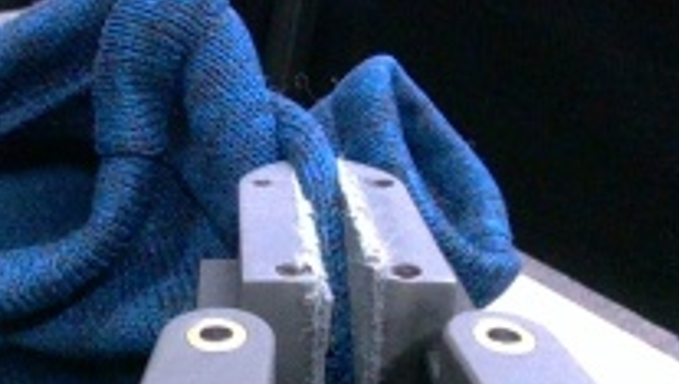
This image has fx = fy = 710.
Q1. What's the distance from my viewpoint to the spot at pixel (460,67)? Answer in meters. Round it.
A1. 1.7

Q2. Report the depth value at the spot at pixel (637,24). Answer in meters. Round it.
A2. 1.4

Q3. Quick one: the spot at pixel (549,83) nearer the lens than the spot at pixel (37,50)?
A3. No

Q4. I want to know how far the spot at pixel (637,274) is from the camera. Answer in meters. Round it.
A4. 1.5

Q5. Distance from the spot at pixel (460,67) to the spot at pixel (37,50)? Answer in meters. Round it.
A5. 1.6

